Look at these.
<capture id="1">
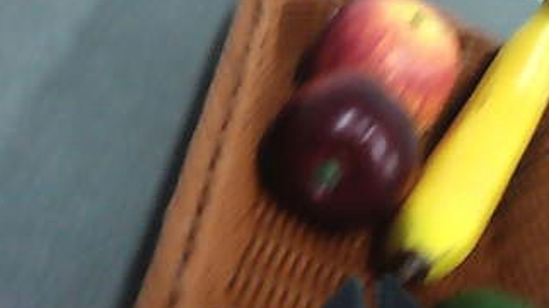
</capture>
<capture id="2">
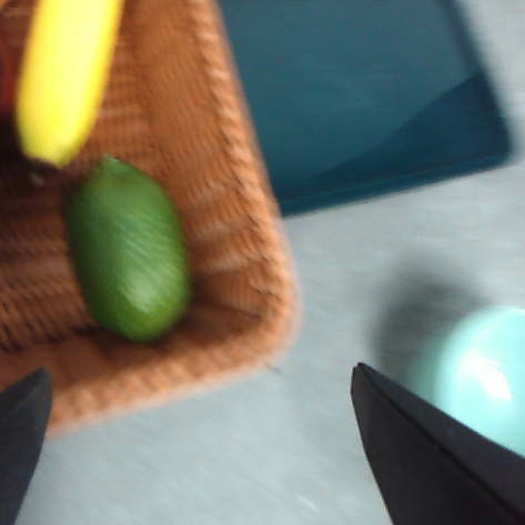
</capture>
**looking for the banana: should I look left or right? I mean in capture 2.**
Left.

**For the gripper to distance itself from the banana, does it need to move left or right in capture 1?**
Left.

